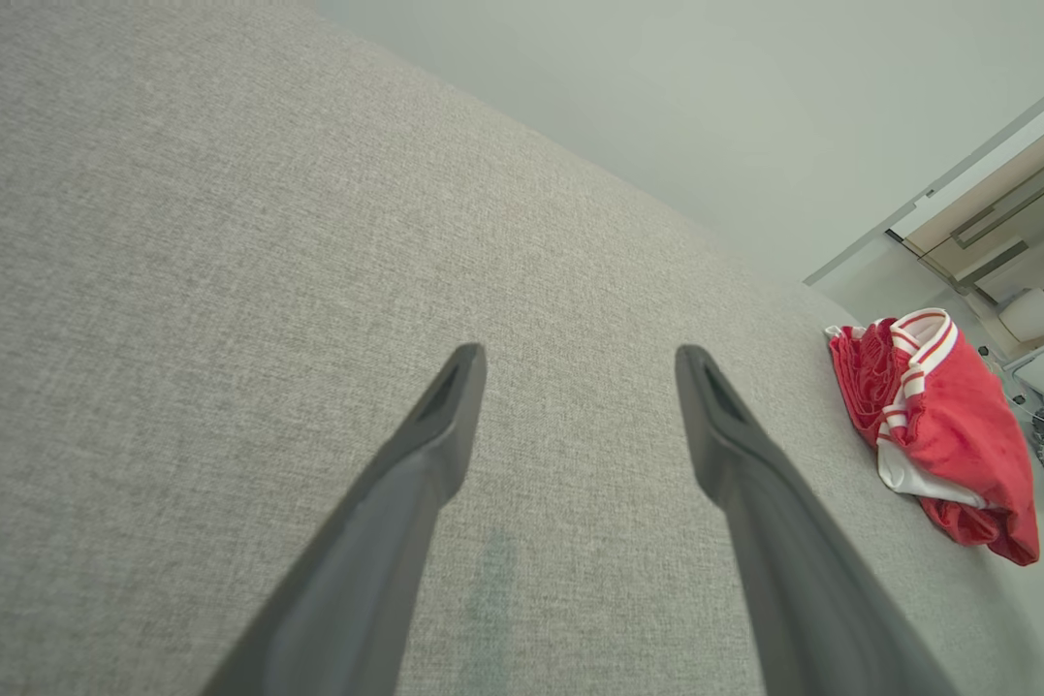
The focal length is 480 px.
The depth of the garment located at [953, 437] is 0.316 metres.
